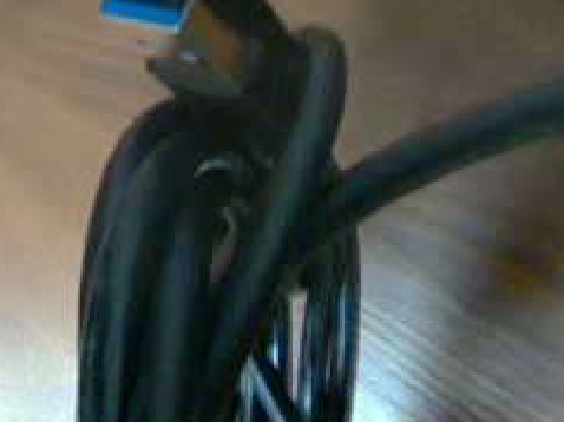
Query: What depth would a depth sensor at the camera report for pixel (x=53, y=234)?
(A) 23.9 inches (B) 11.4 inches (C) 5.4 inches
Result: B
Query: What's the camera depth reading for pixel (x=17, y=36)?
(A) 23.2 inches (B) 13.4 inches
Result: B
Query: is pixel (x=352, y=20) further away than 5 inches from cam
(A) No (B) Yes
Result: B
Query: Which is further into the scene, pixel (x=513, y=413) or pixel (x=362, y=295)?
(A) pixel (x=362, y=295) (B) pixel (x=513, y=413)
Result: A
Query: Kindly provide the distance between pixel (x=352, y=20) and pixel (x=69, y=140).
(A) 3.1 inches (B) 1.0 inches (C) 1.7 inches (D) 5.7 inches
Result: D
